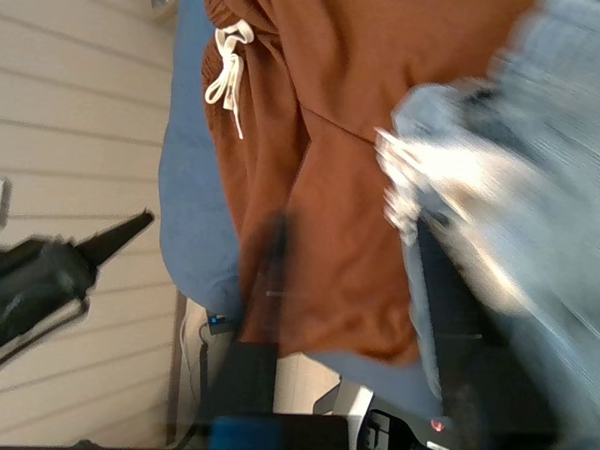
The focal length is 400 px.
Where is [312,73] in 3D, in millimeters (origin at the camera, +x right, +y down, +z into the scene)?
(12, -140, 372)

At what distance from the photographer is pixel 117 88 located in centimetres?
119.6

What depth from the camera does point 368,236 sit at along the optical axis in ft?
1.20

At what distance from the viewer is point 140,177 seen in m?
1.30

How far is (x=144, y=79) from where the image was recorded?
126.2cm

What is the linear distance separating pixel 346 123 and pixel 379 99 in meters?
0.04

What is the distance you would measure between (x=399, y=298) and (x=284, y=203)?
15.5 centimetres

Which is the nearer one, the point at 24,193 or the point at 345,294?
the point at 345,294

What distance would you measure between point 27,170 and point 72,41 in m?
0.36

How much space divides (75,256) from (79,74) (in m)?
0.97

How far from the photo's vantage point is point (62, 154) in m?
1.11

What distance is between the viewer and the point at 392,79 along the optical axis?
339 mm

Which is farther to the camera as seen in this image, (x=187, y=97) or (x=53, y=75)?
(x=53, y=75)

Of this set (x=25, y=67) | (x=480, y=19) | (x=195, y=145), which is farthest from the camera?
(x=25, y=67)

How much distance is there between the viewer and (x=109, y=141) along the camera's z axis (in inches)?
47.32

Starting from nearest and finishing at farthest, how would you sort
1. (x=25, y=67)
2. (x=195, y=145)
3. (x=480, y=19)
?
(x=480, y=19), (x=195, y=145), (x=25, y=67)

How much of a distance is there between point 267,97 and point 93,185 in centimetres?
94.5

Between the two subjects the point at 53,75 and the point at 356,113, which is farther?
the point at 53,75

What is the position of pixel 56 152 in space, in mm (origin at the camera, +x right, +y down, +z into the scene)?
(-649, -193, 1096)

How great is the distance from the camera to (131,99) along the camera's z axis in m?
1.24

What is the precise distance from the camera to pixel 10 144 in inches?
39.98

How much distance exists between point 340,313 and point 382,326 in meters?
0.04

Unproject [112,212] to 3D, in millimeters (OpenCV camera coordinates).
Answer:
(-567, -39, 1238)
